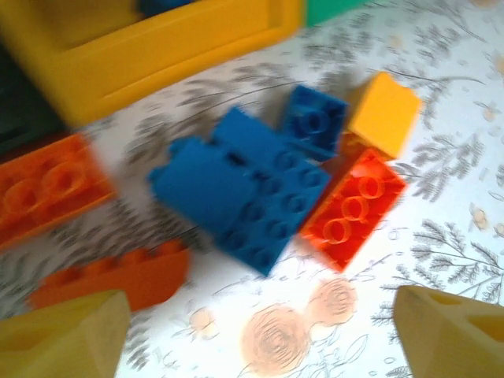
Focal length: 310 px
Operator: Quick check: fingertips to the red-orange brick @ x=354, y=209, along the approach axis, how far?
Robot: The axial distance from the jaws to the red-orange brick @ x=354, y=209 is 7.6 cm.
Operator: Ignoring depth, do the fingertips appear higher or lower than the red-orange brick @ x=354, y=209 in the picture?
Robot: The fingertips are lower in the picture.
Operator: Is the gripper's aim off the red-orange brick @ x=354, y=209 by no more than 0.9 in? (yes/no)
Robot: no
